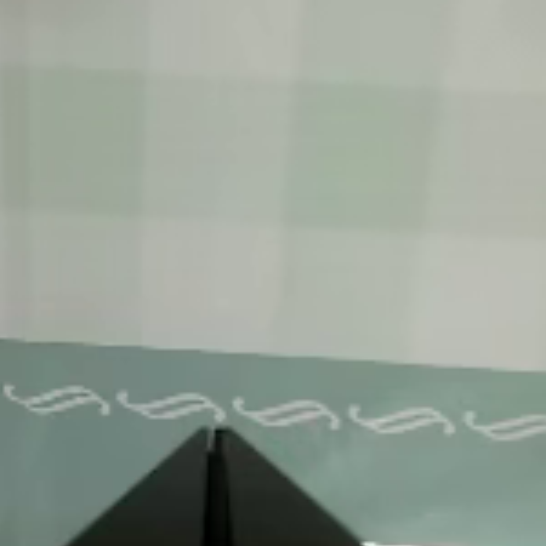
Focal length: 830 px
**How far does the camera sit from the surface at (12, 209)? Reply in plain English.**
Roughly 23.7 centimeters.

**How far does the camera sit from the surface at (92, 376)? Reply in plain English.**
Roughly 25.6 centimeters.

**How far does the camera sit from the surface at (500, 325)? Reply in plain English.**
Roughly 25.7 centimeters.

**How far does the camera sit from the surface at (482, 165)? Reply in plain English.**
Roughly 24.3 centimeters.

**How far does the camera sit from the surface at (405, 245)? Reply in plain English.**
Roughly 24.8 centimeters.

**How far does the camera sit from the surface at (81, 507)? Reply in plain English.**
Roughly 27.1 centimeters.

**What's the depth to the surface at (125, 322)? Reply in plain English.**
That's 25.0 centimeters.

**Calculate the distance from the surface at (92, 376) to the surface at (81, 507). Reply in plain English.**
About 4.9 centimeters apart.

